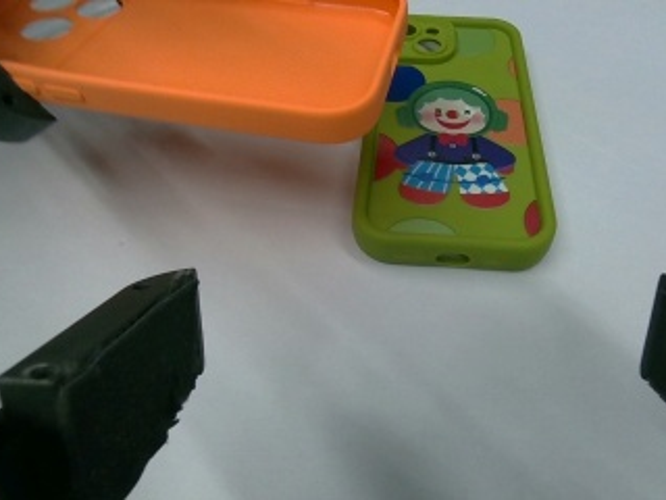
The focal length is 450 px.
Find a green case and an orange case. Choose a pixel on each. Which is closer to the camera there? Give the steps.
Green case: pixel (454, 207), depth ≈ 17.0 cm
Orange case: pixel (259, 67), depth ≈ 15.0 cm
Depths: 15.0 < 17.0
Answer: orange case
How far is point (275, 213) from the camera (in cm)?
18.4
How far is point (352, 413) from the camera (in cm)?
13.9
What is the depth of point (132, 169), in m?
0.200
